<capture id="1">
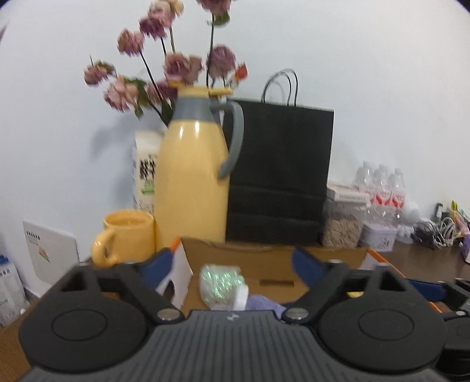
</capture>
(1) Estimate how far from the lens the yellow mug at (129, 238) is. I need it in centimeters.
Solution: 33.2
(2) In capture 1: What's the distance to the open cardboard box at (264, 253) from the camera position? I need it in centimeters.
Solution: 33.0
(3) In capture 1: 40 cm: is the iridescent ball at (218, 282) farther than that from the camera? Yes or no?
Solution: no
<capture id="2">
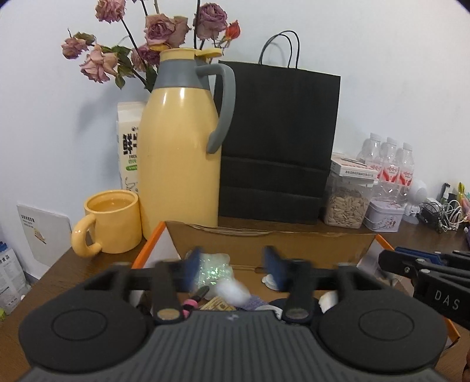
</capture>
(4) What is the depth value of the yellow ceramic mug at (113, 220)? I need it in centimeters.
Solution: 29.4
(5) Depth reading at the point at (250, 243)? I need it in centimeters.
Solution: 29.7
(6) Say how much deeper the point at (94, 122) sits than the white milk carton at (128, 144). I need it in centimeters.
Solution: 16.4
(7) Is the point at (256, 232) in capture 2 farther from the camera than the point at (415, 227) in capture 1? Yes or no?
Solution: no
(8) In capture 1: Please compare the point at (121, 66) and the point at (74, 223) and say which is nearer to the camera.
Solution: point at (121, 66)
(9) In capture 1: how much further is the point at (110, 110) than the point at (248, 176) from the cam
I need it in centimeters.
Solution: 8.8
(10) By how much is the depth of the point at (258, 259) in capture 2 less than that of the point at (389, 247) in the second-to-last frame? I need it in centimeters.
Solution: 17.0
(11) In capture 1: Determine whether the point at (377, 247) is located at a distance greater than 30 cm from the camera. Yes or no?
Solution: yes
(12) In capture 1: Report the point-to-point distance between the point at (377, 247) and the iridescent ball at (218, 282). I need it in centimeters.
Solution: 45.1
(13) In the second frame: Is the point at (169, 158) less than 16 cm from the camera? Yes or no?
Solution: no
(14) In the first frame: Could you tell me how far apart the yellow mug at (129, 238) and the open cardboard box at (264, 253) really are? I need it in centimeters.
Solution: 22.1
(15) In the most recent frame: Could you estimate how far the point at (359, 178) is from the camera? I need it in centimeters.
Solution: 39.8
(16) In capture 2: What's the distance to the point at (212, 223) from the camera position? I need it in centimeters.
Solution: 37.6
